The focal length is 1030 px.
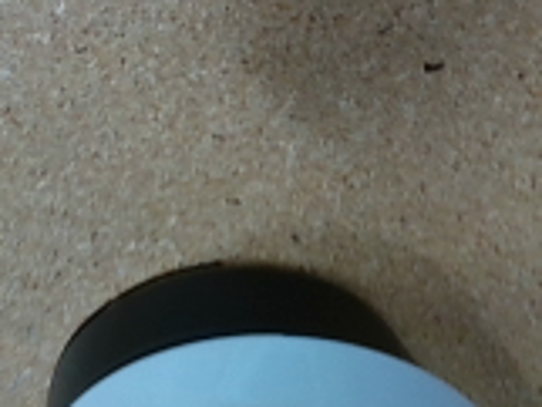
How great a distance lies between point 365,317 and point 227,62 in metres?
0.09

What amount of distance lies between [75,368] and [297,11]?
12.1cm

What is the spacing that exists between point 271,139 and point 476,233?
0.07 m

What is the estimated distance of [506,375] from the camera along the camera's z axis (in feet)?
1.12

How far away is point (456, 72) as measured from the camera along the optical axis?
0.912ft

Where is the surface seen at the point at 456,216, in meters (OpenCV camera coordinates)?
(0.054, 0.004, 0.304)

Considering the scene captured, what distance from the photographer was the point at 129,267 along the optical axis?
0.986 feet

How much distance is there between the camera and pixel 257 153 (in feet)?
0.93

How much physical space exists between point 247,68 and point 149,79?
0.03 m

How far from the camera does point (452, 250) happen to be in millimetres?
310

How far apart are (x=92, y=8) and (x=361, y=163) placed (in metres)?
0.09

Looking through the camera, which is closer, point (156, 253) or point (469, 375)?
point (156, 253)

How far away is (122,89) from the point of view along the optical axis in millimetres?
269

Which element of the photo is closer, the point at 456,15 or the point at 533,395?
the point at 456,15

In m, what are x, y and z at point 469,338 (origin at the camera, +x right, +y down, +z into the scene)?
(0.063, 0.043, 0.331)

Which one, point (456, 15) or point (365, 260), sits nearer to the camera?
point (456, 15)

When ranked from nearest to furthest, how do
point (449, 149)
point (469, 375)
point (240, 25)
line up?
point (240, 25)
point (449, 149)
point (469, 375)

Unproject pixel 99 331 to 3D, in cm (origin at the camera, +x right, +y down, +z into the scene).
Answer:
(-5.0, 3.8, 29.9)

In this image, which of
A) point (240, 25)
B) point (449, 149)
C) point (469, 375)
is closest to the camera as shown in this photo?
point (240, 25)

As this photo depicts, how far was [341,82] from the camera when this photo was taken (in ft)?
0.90

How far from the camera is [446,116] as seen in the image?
285 mm

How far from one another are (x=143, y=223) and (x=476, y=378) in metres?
0.12

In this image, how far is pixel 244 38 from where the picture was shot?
265mm
